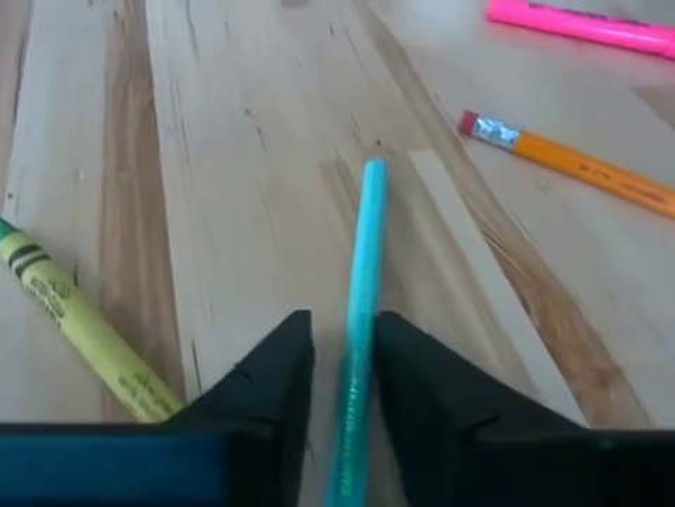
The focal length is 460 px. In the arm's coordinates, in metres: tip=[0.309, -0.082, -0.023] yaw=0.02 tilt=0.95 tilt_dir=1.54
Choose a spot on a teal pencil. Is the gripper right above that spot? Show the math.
Teal pencil: at (362, 268)
Spot straight below the gripper: (348, 337)
Error right in the picture ≈ 0.003 m
Error up in the picture ≈ 0.016 m
Picture right, in the arm's axes = (cos(yaw), sin(yaw)) = (cos(0.02), sin(0.02)) = (1.000, 0.020)
Picture up, in the arm's axes = (-sin(yaw), cos(yaw)) = (-0.020, 1.000)
Move = error right × picture right + error up × picture up = 0.003 × (1.000, 0.020) + 0.016 × (-0.020, 1.000) = (0.003, 0.016) m
New position = tip + move = (0.309, -0.082) + (0.003, 0.016) = (0.312, -0.066) m
Length of the move = √(0.003² + 0.016²) = 0.016 m
Lined up (within 0.02 m)? 0.016 < 0.02, so yes
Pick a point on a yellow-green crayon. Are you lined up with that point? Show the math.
Yellow-green crayon: at (76, 313)
Spot straight below the gripper: (348, 337)
Error right in the picture ≈ -0.063 m
Error up in the picture ≈ 0.001 m
Picture right, in the arm's axes = (cos(yaw), sin(yaw)) = (cos(0.02), sin(0.02)) = (1.000, 0.020)
Picture up, in the arm's axes = (-sin(yaw), cos(yaw)) = (-0.020, 1.000)
Move = error right × picture right + error up × picture up = -0.063 × (1.000, 0.020) + 0.001 × (-0.020, 1.000) = (-0.063, 0.000) m
New position = tip + move = (0.309, -0.082) + (-0.063, 0.000) = (0.246, -0.082) m
Length of the move = √((-0.063)² + 0.000²) = 0.063 m
Lined up (within 0.02 m)? 0.063 ≥ 0.02, so no
